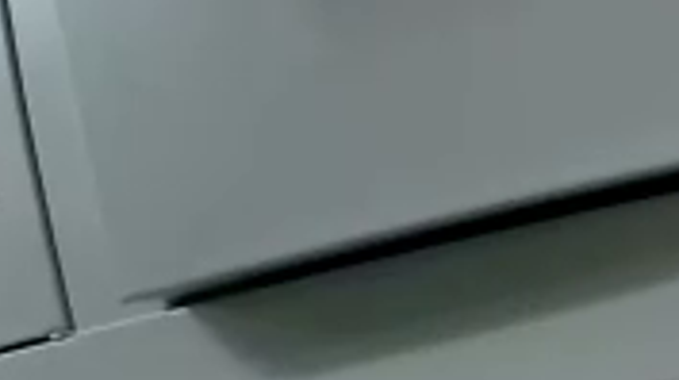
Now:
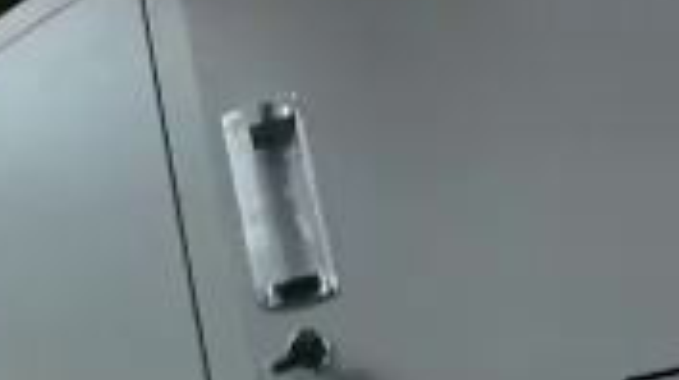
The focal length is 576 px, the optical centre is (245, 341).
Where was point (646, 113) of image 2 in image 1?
out of view
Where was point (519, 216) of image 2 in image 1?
out of view
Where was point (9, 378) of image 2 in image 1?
out of view
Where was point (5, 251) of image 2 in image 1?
out of view
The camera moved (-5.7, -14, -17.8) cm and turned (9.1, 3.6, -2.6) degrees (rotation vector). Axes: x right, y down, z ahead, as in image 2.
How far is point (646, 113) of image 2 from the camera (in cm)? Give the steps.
In image 1: out of view, so can't triangulate
Depth ~ 22.3 cm
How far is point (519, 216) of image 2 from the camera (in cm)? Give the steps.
In image 1: out of view, so can't triangulate
Depth ~ 24.7 cm
